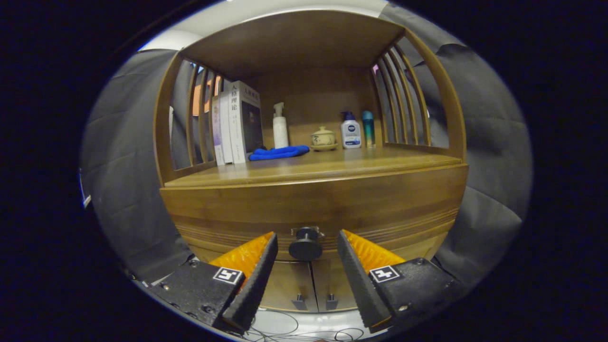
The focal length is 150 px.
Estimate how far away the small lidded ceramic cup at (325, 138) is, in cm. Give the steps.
True size ≈ 7.0 cm
Edge pixels: (311, 138), (335, 138)
Apparent size = 335 − 311 = 24 px
Depth = focal length × true size ÷ apparent size = 150 × 7.0 ÷ 24 = 43.8 cm
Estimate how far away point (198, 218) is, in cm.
18.9
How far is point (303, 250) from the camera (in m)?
0.139
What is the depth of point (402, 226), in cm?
17.0
